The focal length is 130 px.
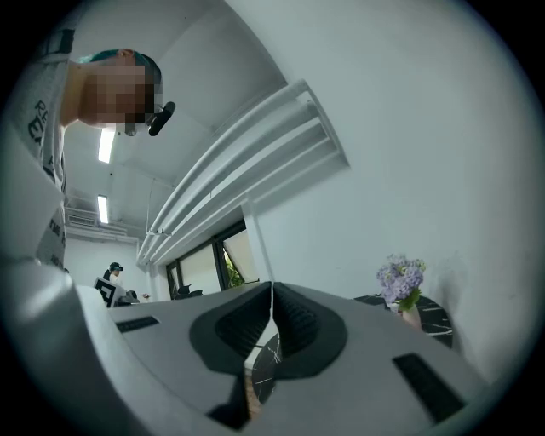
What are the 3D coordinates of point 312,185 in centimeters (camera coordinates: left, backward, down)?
(-32.9, -102.2, -26.5)

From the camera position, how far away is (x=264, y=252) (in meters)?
1.12

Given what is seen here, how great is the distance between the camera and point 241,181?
1360mm

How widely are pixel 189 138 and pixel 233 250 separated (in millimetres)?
2072

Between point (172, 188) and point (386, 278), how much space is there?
3384 mm

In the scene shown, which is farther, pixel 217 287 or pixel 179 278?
pixel 179 278

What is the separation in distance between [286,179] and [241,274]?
4.826ft

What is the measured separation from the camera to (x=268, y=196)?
4.047ft

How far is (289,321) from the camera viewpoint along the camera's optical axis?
7.8 cm

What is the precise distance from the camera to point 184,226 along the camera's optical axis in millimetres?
1820

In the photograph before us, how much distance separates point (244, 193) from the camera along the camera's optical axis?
1.34 m

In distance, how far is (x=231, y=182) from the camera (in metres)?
1.33

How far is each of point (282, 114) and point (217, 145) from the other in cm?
57.8

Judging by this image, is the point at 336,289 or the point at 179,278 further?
the point at 179,278

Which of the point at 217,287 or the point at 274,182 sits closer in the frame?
the point at 274,182

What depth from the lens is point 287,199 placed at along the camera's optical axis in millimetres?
1121

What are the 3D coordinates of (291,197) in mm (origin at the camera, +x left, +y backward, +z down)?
(-161, -1102, -167)
